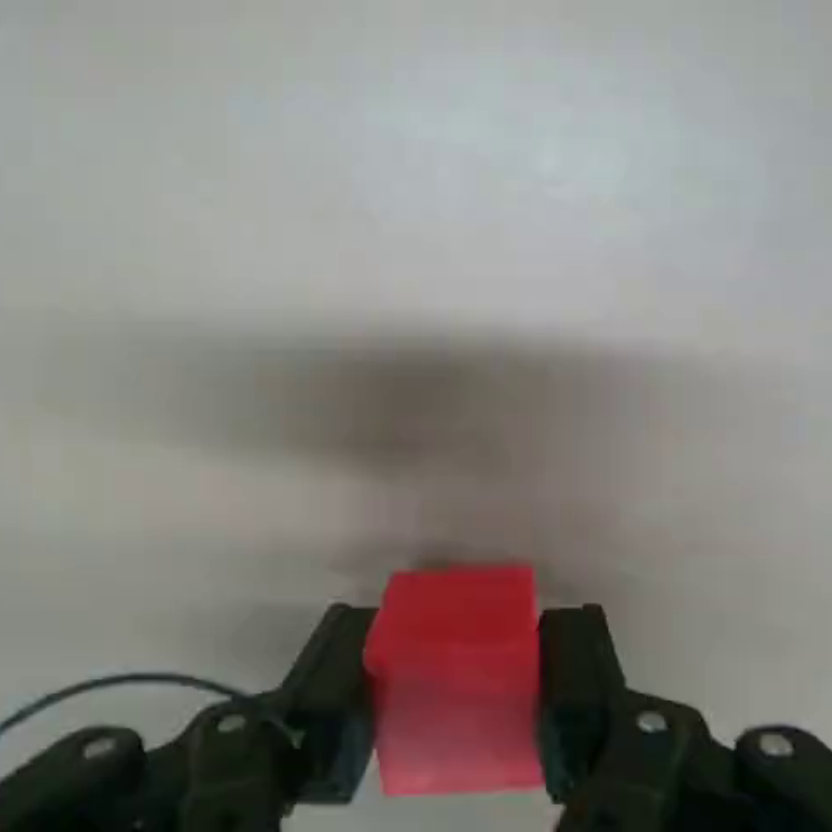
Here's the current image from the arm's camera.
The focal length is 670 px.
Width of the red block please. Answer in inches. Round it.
1 inch
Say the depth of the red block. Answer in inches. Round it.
5 inches
